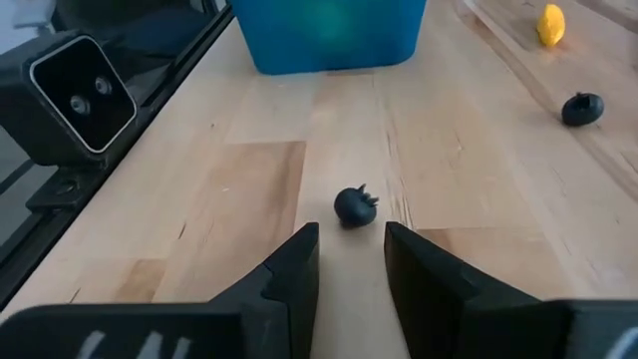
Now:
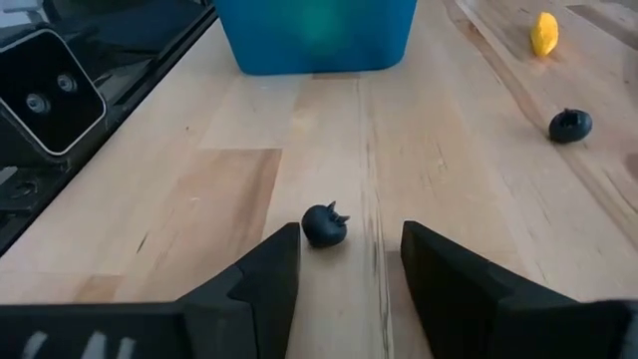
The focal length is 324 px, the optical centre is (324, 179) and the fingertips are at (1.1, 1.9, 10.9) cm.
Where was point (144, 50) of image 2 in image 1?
[163, 54]
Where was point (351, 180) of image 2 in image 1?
[375, 167]
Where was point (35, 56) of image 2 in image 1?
[76, 61]
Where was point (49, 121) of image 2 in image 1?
[89, 121]
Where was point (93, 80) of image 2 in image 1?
[124, 82]
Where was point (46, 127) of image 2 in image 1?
[87, 126]
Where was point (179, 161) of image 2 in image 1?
[209, 155]
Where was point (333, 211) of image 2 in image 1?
[364, 192]
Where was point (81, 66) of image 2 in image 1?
[114, 69]
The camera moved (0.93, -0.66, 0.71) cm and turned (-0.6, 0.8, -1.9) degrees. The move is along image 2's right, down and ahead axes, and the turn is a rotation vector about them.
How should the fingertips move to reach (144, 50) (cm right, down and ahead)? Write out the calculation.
In image 1: (163, 54)
Lens distortion: small
Corrected for the turn = (163, 54) rotated by (0.6, -0.8, 1.9) degrees = (161, 44)
Parallax in x = 161 - 144 = 17 px
Pixels from centre = 161 - 324 = -163 px
Depth = (focal length * move right - pixels from centre * move ahead) / parallax = (324 * 0.93 - (-163) * 0.71) / 17 = (301.32 - (-115.73)) / 17 = 417.05 / 17 = 24.5 cm
Right of the camera ≈ -13.9 cm
Down from the camera ≈ -9.9 cm
From the fingertips = (right, down, depth) - fingertips = (-13.9, -9.9, 24.5) - (1.1, 1.9, 10.9) = (-15.0, -11.8, 13.6) cm
Between the fingers? no
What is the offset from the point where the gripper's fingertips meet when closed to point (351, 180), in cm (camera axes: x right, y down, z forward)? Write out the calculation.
In image 1: (375, 167)
Lens distortion: small
Corrected for the turn = (375, 167) rotated by (0.6, -0.8, 1.9) degrees = (371, 165)
Parallax in x = 371 - 351 = 20 px
Pixels from centre = 371 - 324 = 47 px
Depth = (focal length * move right - pixels from centre * move ahead) / parallax = (324 * 0.93 - 47 * 0.71) / 20 = (301.32 - 33.37) / 20 = 267.95 / 20 = 13.4 cm
Right of the camera = (x - centre x) * depth / focal length = (351 - 324) * 13.4 / 324 = 1.1 cm
Down from the camera = (y - centre y) * depth / focal length = (180 - 179) * 13.4 / 324 = 0.0 cm
From the fingertips = (right, down, depth) - fingertips = (1.1, 0.0, 13.4) - (1.1, 1.9, 10.9) = (0.0, -1.9, 2.5) cm
Between the fingers? no
